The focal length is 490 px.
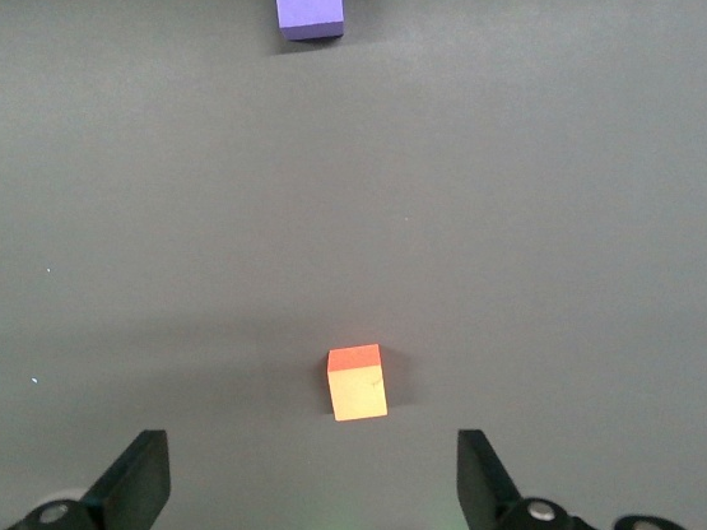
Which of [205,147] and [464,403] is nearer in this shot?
[205,147]

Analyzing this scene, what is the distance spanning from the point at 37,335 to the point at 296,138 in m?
0.41

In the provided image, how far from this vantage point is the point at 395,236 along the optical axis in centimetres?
57.0

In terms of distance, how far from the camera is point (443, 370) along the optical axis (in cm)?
60.9

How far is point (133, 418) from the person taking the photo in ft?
2.04

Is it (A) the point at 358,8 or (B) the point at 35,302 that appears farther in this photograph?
(B) the point at 35,302

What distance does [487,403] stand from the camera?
2.034 feet

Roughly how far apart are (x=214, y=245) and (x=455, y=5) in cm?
36.7

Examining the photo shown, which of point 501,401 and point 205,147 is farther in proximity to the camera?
point 501,401

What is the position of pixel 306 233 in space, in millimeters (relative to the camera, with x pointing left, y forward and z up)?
(55, 568, 36)

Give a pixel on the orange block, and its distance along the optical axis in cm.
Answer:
(357, 382), 55.0 cm

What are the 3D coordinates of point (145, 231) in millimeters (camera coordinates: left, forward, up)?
(242, 566, 39)

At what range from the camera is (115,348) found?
600 millimetres

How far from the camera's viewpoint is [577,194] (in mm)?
560

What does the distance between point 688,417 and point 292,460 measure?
505 millimetres

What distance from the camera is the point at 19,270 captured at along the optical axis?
1.890 feet

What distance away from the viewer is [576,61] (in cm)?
52.7

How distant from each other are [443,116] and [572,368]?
0.34 metres
